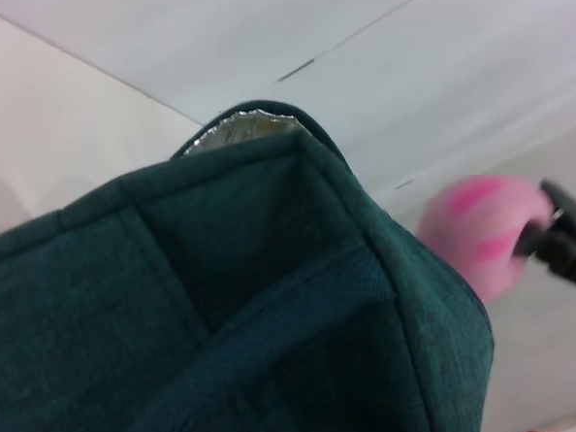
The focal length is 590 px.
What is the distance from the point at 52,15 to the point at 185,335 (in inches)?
14.09

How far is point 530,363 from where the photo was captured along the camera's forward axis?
152.9 cm

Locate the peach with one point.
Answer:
(480, 231)

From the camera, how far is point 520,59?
2.813 feet

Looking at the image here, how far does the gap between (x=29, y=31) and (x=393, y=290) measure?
39.2cm

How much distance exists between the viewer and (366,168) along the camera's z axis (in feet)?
3.51

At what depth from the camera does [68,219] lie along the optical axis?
0.17 metres

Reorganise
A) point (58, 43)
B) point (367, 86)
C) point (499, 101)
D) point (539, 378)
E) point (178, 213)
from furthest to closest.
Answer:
point (539, 378), point (499, 101), point (367, 86), point (58, 43), point (178, 213)

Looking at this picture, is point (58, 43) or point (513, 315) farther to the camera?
point (513, 315)

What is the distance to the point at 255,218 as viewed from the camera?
0.562ft

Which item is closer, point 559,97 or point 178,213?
point 178,213

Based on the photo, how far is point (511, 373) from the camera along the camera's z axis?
1542 mm

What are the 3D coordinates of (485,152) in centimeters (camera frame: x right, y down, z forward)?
(43.1, -13.8, 130.9)

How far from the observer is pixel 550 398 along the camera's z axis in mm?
1526

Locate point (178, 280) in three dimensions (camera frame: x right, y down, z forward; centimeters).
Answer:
(-3.1, 1.8, 16.9)

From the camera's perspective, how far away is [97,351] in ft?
0.53

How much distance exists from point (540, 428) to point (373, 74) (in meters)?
1.21

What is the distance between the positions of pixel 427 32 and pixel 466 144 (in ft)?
1.80
